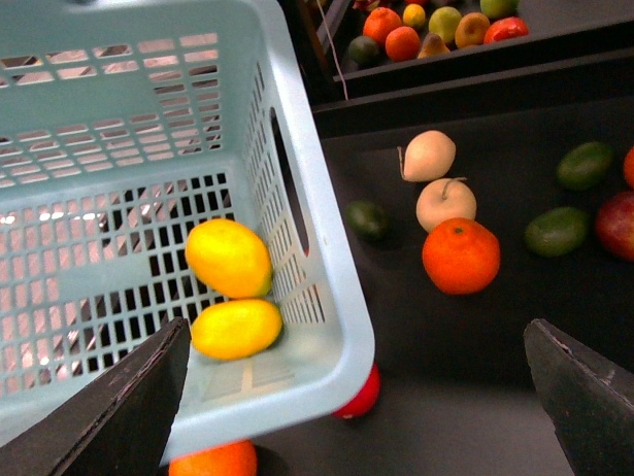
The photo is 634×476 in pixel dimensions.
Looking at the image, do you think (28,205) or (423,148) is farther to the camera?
(423,148)

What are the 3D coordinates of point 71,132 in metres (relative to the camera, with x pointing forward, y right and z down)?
(0.347, -0.208, -0.089)

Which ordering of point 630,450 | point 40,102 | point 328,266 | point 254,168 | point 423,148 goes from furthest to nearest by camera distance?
point 423,148
point 254,168
point 40,102
point 328,266
point 630,450

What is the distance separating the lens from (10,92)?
288 mm

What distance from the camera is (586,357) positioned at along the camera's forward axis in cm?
8.0

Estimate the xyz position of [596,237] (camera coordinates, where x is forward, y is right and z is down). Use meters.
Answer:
(0.534, 0.369, -0.001)

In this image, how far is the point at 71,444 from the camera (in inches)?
2.40

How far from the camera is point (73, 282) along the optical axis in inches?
15.47

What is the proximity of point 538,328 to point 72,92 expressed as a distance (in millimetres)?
340

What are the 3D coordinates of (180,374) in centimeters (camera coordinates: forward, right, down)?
(9.3, -3.1, 3.1)

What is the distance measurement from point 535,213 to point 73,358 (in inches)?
23.77

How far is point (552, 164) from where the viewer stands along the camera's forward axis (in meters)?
0.64

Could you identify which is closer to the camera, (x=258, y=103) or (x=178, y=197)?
(x=258, y=103)

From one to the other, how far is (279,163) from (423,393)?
13.58 inches

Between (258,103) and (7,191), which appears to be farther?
(7,191)

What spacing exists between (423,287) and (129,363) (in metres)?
0.55

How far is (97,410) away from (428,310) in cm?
53.4

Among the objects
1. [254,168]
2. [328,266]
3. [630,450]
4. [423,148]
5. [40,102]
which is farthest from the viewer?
[423,148]

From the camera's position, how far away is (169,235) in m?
0.42

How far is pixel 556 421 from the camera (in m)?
0.09

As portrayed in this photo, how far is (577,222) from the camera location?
20.36 inches

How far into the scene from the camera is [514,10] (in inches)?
39.73

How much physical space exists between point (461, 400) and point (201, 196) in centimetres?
37.6
